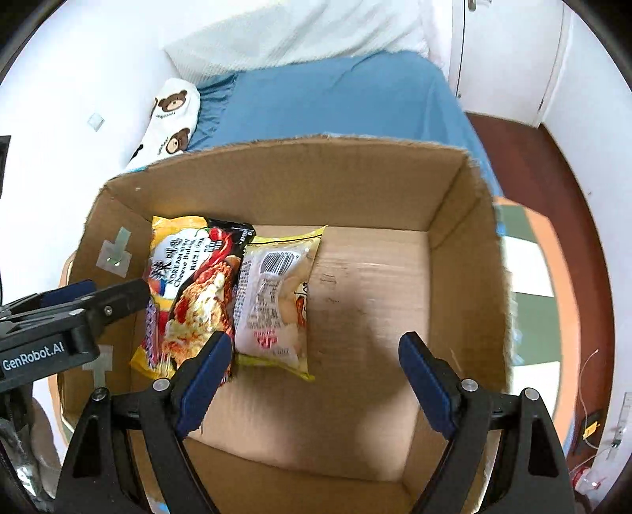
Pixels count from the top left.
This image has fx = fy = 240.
true distance the spot at (239, 272) to the pale packet at pixel (277, 301):
5.1 centimeters
true distance the cardboard box at pixel (277, 178) to the spot at (232, 278):
9.3 centimeters
true distance the spot at (224, 201) to the spot at (427, 300):
20.8 centimeters
true distance the spot at (148, 197) to the spot at (388, 338):
27.3 centimeters
estimated depth of the cardboard box at pixel (277, 178):
18.6 centimeters
the spot at (224, 201) depth estimate:
21.7 centimeters
